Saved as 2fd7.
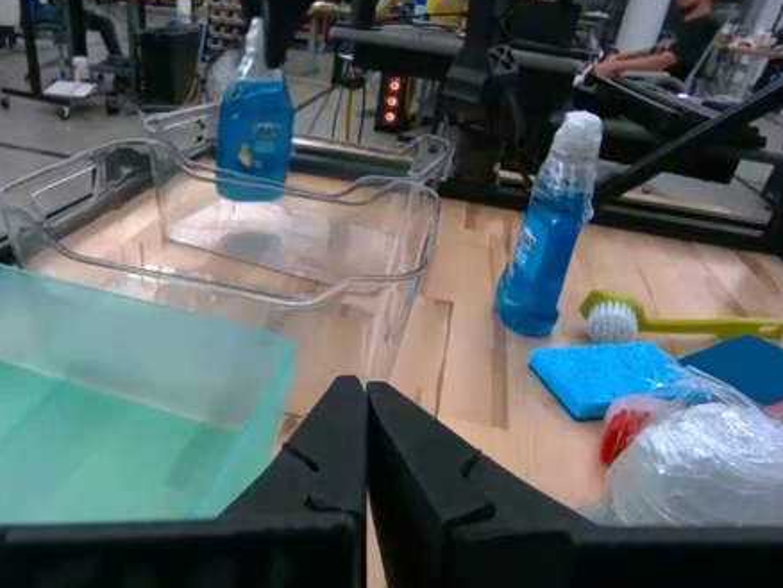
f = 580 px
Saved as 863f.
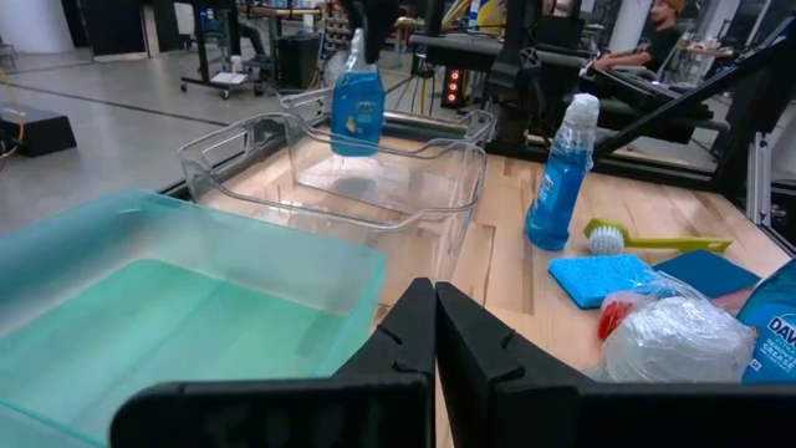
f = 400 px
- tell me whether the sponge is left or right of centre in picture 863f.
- Right.
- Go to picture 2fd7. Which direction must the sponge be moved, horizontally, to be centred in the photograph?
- Left.
